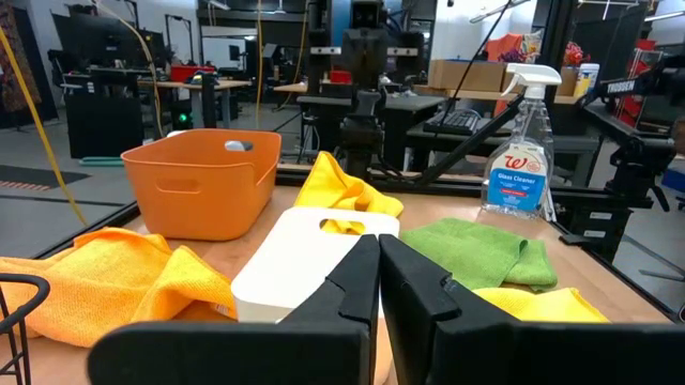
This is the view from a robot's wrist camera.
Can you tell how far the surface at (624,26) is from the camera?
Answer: Estimated at 116.2 inches.
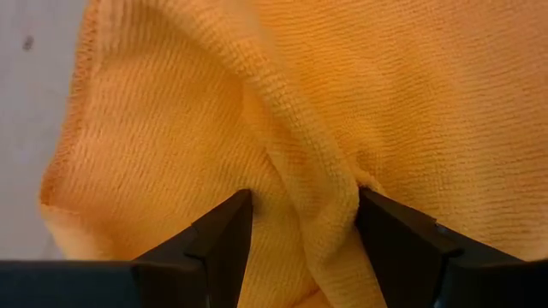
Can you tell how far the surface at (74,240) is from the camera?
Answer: Estimated at 4.1 inches.
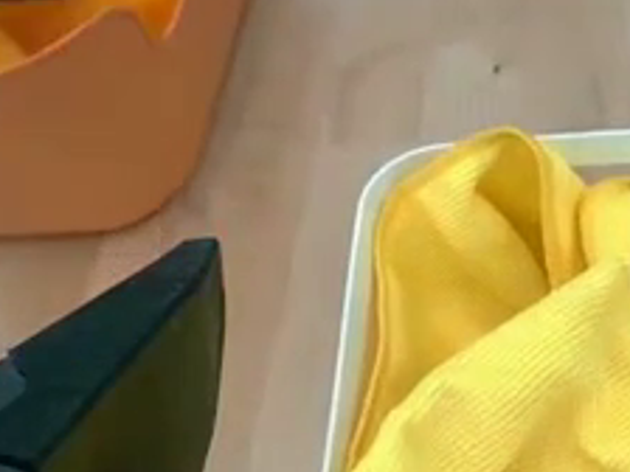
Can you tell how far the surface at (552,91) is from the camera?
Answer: Estimated at 15.8 inches.
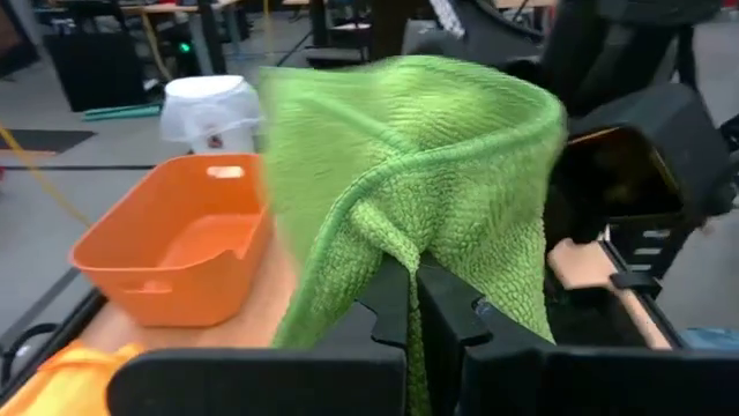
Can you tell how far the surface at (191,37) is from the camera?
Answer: Estimated at 161.1 inches.
